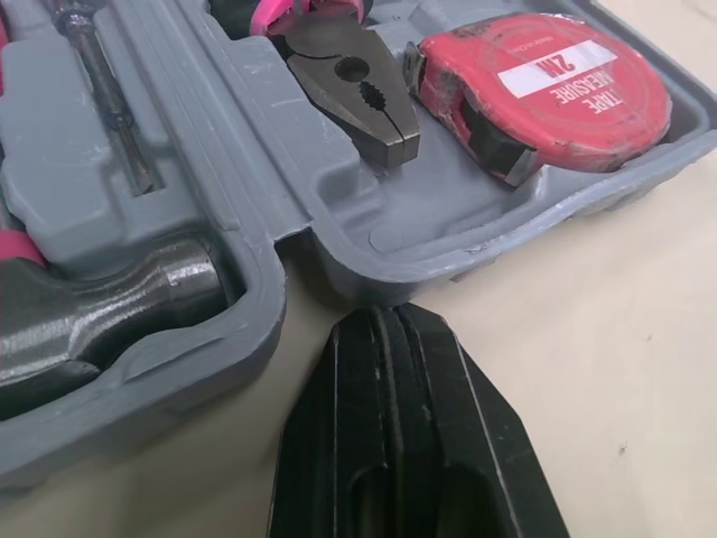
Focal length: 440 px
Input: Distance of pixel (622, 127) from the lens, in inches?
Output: The camera is 4.1 inches from pixel (622, 127).
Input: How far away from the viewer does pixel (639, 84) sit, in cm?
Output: Close to 11.3 centimeters.
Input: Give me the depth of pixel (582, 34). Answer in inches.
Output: Roughly 4.8 inches.
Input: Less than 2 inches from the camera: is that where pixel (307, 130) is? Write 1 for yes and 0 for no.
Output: 0
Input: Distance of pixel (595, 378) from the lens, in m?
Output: The depth is 0.097 meters.
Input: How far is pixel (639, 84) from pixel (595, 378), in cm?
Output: Roughly 7.5 centimeters.
